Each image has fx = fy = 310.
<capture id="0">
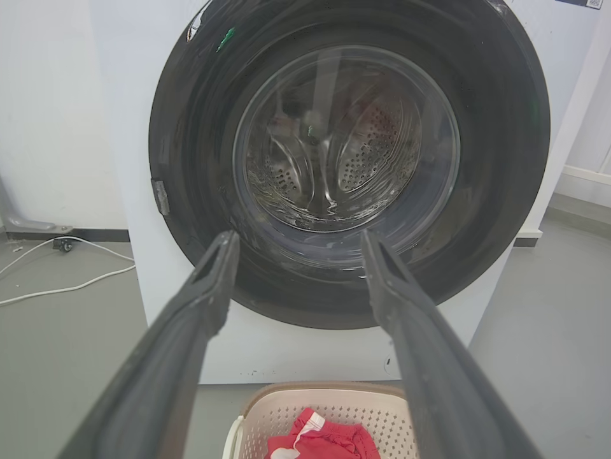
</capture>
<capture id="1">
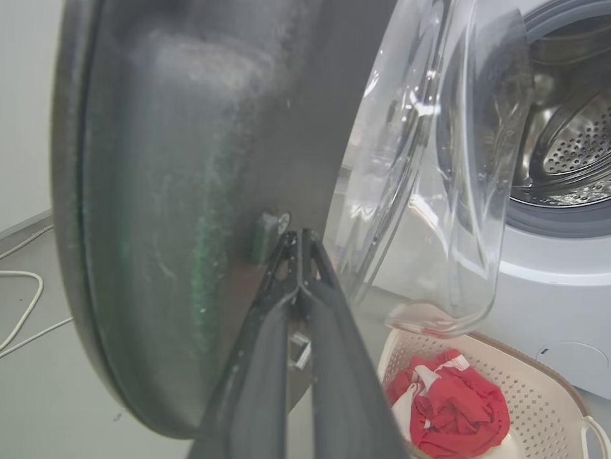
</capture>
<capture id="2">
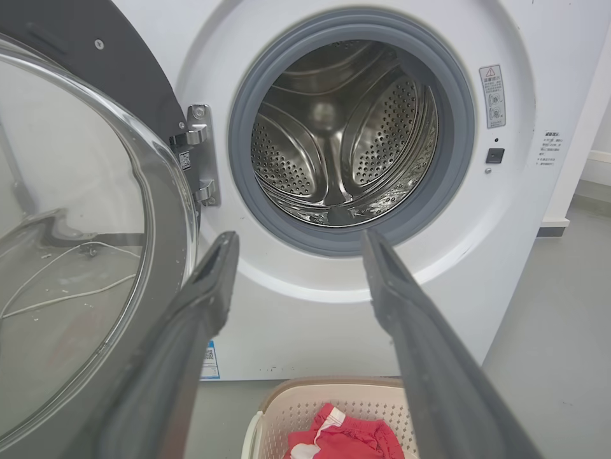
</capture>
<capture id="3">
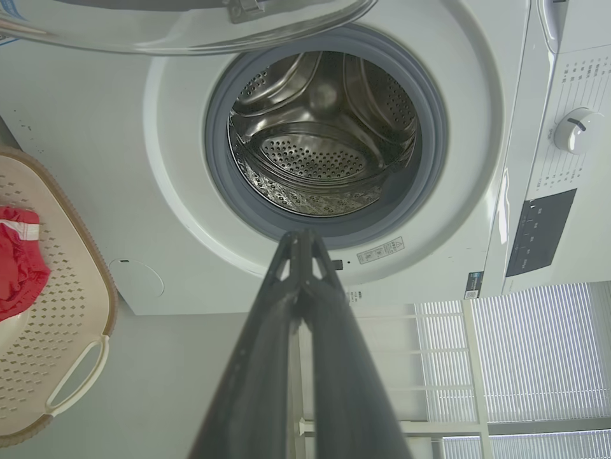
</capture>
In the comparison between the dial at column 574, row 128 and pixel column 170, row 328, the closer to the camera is the dial at column 574, row 128.
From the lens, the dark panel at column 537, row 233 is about fifty centimetres away.
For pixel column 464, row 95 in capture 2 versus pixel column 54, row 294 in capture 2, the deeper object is pixel column 464, row 95 in capture 2.
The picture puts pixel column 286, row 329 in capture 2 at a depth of fifty-six centimetres.
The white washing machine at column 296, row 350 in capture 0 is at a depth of fifty-nine centimetres.
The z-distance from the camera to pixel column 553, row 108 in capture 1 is seventy centimetres.
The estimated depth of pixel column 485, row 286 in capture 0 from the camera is fifty-five centimetres.
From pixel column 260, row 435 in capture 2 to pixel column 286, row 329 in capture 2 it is seventeen centimetres.
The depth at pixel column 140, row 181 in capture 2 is twenty-seven centimetres.
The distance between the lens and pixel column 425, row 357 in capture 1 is fifty-seven centimetres.
